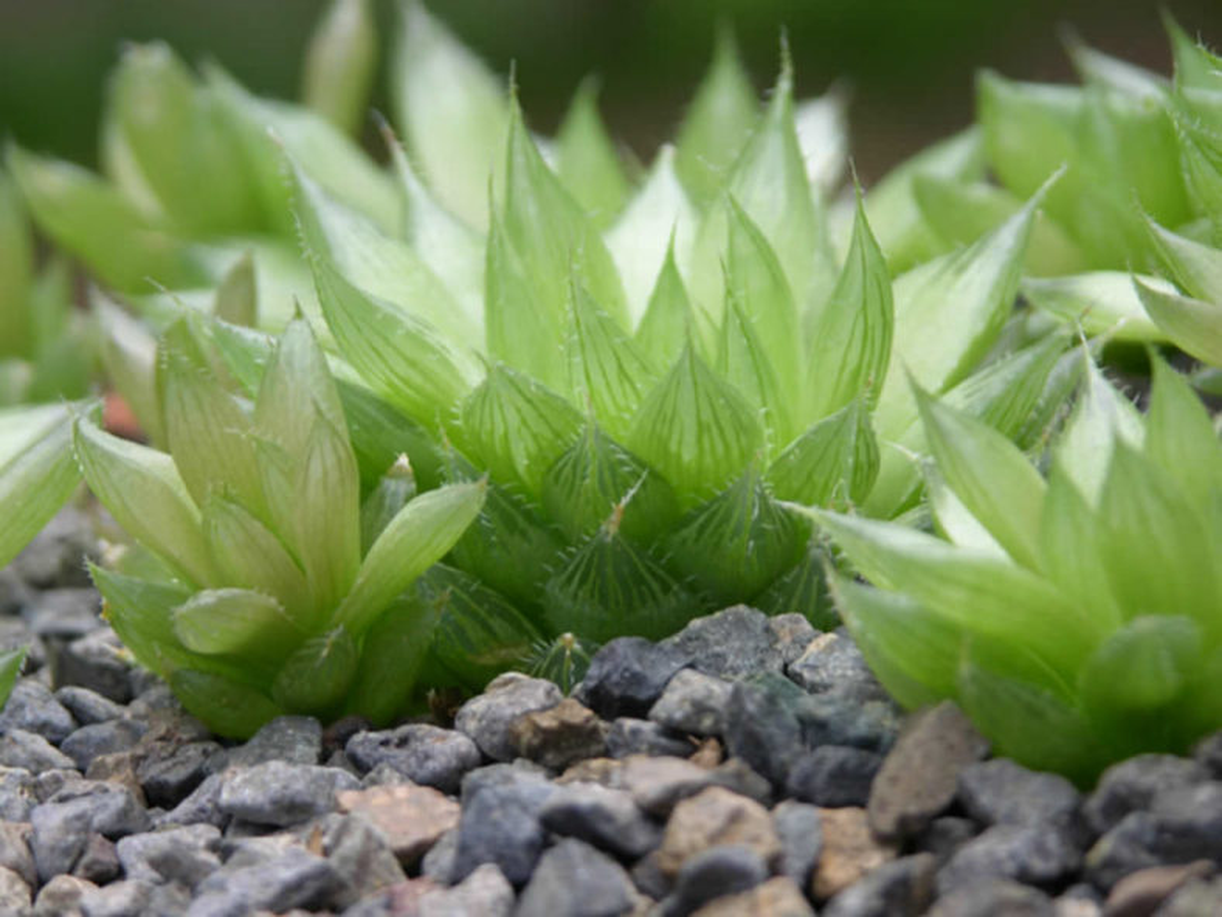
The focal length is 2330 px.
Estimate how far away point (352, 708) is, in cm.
19.0
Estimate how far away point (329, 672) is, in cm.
18.4
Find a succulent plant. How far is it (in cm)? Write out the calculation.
Pixel: (1056, 581)
Endpoints: (867, 655), (1221, 515)
Size in pixels = √((1221 - 867)² + (655 - 515)²) = 381 px
Physical size ≈ 2.6 cm
Depth = focal length · physical size / size in pixels = 2330 · 2.6 / 381 = 15.9 cm
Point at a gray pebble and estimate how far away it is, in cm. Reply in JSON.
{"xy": [1013, 857], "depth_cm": 14.7}
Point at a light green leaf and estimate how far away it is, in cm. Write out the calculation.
Pixel: (966, 585)
Endpoints: (799, 508), (1090, 644)
Size in pixels = √((1090 - 799)² + (644 - 508)²) = 321 px
Physical size ≈ 2.2 cm
Depth = focal length · physical size / size in pixels = 2330 · 2.2 / 321 = 16.0 cm
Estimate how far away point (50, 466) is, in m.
0.199
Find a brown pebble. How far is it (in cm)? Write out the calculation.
Pixel: (923, 770)
Endpoints: (880, 837), (962, 711)
Size in pixels = √((962 - 880)² + (837 - 711)²) = 150 px
Physical size ≈ 1.0 cm
Depth = focal length · physical size / size in pixels = 2330 · 1.0 / 150 = 15.5 cm
